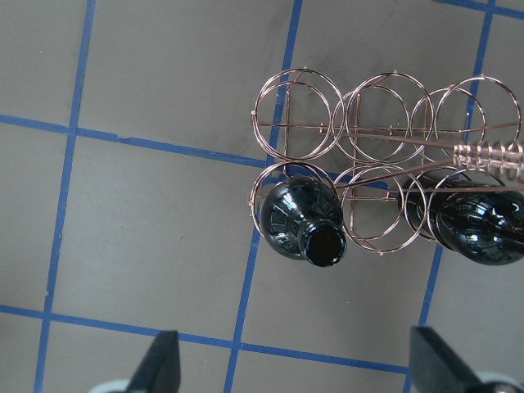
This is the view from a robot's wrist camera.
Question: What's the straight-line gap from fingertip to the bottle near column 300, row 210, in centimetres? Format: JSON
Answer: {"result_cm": 14.7}

